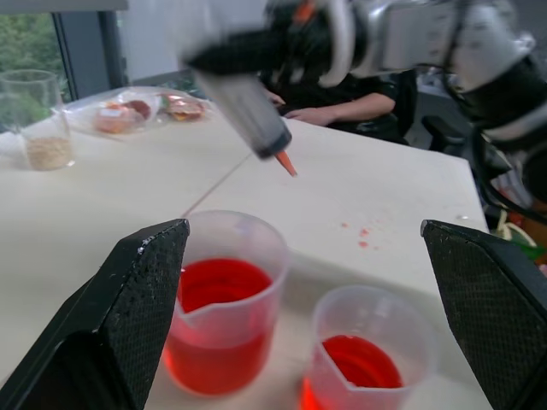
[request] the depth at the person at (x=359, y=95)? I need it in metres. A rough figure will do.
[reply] 1.09 m
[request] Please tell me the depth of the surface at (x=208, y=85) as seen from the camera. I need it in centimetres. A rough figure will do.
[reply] 21 cm
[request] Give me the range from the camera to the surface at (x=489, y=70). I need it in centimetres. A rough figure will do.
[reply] 23 cm
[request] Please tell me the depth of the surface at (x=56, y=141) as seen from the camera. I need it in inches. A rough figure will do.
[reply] 18 in
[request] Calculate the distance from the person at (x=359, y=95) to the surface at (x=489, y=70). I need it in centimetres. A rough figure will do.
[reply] 91 cm
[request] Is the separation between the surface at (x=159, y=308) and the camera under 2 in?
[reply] No
